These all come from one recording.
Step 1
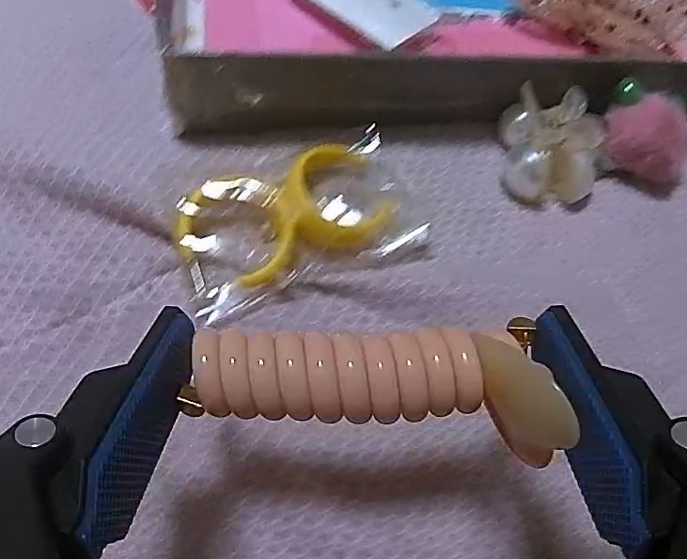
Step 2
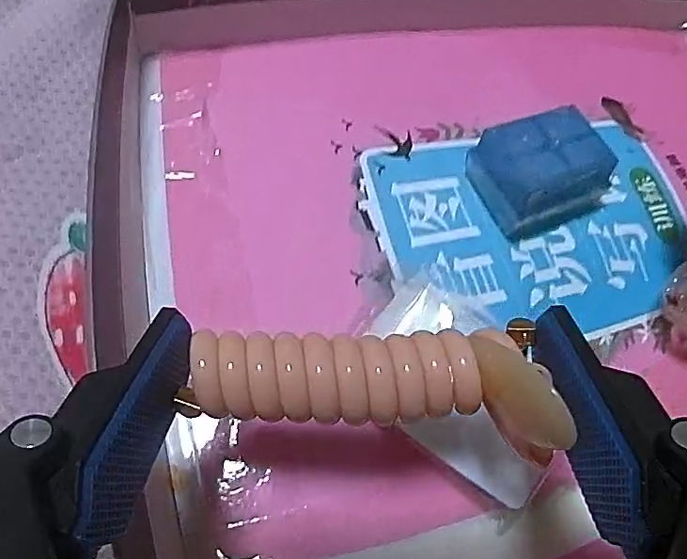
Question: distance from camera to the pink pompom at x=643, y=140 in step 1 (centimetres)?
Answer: 20.6 centimeters

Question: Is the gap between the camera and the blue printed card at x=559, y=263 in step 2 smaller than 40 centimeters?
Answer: yep

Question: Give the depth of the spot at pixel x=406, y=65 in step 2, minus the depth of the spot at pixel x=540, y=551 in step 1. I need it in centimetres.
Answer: 6.9 centimeters

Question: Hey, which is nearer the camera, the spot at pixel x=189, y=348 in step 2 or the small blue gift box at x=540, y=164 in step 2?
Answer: the spot at pixel x=189, y=348 in step 2

